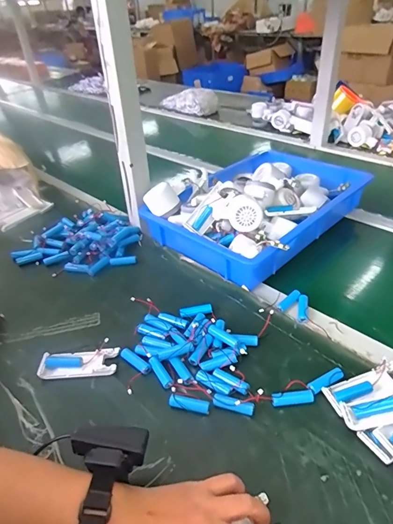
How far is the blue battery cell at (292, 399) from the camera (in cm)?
46.1
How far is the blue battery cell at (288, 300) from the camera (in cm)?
59.4
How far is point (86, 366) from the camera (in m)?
0.512
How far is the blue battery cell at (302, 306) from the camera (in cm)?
58.1
